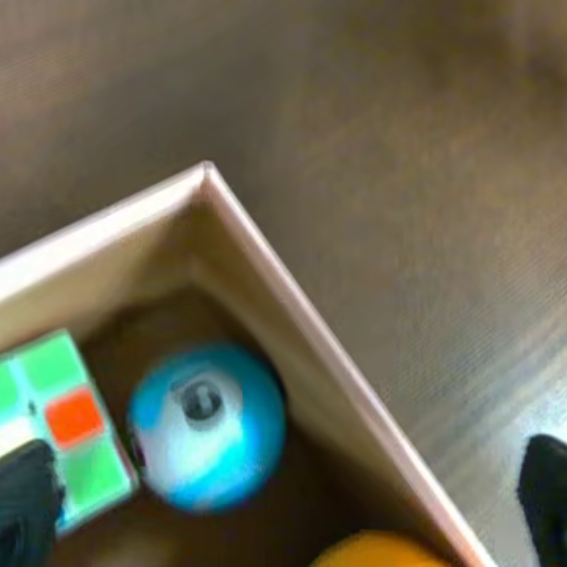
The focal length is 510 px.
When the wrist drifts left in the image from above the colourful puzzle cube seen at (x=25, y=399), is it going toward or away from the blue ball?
Away from
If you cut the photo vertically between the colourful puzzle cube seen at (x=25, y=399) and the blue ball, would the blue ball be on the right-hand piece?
Yes
